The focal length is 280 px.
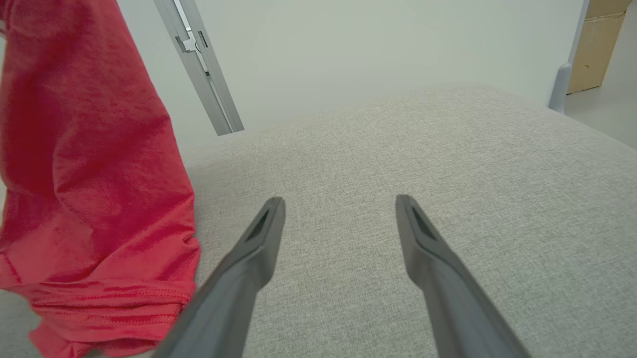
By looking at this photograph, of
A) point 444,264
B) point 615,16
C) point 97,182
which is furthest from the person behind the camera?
point 615,16

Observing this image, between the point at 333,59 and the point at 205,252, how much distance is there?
604 mm

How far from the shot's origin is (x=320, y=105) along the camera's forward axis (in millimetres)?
758

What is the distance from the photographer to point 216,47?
2.159ft

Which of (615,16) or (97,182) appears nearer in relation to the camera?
(97,182)

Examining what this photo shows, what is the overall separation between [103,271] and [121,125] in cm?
11.0

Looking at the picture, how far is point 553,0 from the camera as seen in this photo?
2.178ft

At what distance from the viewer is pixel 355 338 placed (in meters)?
0.168

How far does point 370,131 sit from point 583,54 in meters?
1.346

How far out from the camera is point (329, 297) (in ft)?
0.624

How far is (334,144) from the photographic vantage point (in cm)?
35.1

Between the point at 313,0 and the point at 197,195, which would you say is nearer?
the point at 197,195

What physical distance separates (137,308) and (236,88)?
0.620m

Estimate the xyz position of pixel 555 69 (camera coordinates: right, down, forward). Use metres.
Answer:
(0.697, -0.324, 0.769)

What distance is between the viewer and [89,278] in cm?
20.2

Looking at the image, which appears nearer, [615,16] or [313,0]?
[313,0]

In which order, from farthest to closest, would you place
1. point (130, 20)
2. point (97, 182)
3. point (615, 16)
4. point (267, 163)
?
point (615, 16) > point (130, 20) > point (267, 163) > point (97, 182)

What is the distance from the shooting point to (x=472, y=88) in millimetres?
433

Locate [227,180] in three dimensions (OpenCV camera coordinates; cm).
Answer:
(-10.5, 0.2, 32.4)

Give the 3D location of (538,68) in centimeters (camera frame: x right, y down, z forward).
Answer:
(63.5, -32.1, 76.2)

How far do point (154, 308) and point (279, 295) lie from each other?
85 millimetres

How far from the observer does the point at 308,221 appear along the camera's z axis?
24.8cm

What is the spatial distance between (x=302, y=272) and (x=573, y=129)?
0.340m
